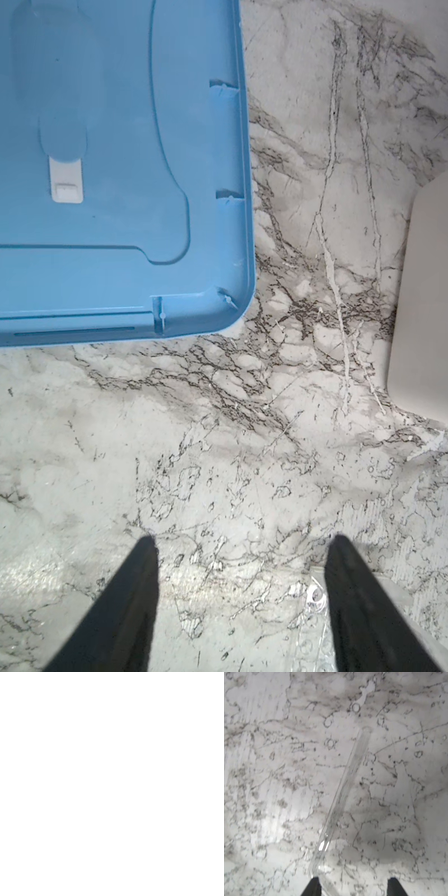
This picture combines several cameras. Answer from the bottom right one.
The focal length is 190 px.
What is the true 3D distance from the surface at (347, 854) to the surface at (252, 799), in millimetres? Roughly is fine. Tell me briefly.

About 74 mm apart.

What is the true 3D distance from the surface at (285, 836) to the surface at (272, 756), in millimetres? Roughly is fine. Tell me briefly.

About 53 mm apart.

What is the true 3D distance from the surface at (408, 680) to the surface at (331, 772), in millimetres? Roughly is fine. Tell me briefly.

About 72 mm apart.

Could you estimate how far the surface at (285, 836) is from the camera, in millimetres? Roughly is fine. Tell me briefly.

140 mm from the camera.

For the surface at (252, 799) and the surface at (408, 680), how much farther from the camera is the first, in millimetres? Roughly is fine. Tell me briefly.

I'd say 28 mm.

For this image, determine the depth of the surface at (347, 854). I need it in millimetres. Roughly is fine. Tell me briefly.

134 mm from the camera.

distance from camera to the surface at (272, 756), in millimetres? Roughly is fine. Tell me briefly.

About 134 mm from the camera.

